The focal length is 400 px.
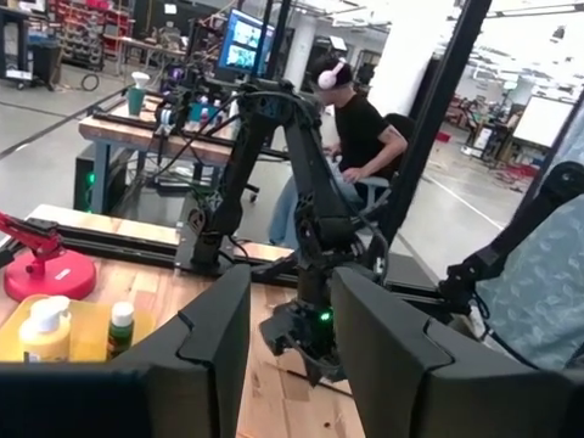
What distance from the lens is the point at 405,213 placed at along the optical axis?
843 millimetres

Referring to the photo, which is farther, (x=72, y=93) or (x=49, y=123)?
(x=72, y=93)

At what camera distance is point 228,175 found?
741mm

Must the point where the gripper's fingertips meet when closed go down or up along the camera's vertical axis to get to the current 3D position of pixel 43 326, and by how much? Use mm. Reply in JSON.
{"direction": "down", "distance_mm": 93}

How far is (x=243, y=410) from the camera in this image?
1.810 ft

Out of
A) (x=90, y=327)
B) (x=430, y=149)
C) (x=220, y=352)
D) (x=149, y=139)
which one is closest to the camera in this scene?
(x=220, y=352)

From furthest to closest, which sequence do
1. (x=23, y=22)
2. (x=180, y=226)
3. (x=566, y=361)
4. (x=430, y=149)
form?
(x=23, y=22) > (x=566, y=361) > (x=180, y=226) > (x=430, y=149)

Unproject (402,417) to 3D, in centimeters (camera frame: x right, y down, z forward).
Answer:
(1.9, 3.4, 6.8)

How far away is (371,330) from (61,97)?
587.2 centimetres

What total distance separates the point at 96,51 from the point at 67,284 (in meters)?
5.59

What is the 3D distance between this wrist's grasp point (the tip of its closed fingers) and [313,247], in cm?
43.8

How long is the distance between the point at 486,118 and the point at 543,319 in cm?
364.3

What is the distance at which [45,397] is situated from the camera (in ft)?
0.11

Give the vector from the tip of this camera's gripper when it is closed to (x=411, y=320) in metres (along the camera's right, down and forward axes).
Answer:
(0.022, -0.001, -0.035)

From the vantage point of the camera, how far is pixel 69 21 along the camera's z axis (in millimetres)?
4939

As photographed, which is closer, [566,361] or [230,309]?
[230,309]

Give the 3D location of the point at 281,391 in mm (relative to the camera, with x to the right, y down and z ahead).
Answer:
(-17, 265, 605)

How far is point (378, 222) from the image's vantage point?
0.84 m

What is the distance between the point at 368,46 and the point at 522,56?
174.0cm

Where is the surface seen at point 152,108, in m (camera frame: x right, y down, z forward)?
(-0.769, -0.607, 2.113)

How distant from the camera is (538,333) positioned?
224.3cm

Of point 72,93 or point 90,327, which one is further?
point 72,93

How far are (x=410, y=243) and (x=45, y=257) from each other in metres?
3.22

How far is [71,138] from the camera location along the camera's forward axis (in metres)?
3.75

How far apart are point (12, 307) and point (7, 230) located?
12.4 cm

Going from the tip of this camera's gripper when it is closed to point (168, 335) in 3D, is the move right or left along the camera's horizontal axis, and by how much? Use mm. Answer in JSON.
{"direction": "left", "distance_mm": 22}

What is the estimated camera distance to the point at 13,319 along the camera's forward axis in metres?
0.49
